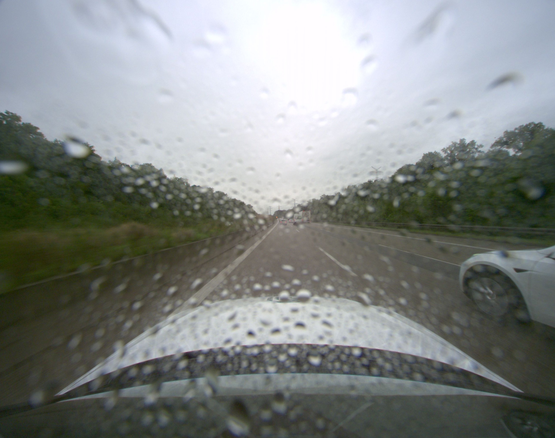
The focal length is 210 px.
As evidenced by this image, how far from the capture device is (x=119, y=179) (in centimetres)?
5321

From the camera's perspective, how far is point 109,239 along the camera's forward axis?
179 inches

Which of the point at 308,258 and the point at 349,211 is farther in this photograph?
the point at 349,211

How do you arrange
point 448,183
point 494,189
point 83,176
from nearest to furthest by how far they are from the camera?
point 494,189 < point 448,183 < point 83,176

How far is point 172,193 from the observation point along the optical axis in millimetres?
78014

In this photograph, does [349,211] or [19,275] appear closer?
[19,275]

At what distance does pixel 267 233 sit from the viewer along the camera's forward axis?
21533mm

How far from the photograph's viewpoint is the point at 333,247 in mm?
10942

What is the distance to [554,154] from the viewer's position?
12.4 meters

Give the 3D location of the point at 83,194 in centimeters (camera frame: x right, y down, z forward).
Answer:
(-4079, -464, 4287)

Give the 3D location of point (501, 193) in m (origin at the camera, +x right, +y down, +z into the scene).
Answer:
(15.87, -1.72, 14.99)

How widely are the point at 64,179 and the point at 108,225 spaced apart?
53465mm

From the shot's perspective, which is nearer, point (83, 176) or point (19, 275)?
point (19, 275)

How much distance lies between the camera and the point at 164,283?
479cm

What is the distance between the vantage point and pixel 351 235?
699 inches

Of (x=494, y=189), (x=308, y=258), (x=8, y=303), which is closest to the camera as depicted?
(x=8, y=303)

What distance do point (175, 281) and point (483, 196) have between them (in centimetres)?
2380

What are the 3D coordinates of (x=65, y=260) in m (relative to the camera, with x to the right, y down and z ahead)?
(-3.26, 0.63, 3.14)

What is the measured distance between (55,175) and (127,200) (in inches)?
564

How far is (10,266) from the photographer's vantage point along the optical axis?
2479 millimetres

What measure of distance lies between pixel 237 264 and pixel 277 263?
1.36 metres

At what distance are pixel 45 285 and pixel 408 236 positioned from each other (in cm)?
1812

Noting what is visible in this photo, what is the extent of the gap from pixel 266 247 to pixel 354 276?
633cm
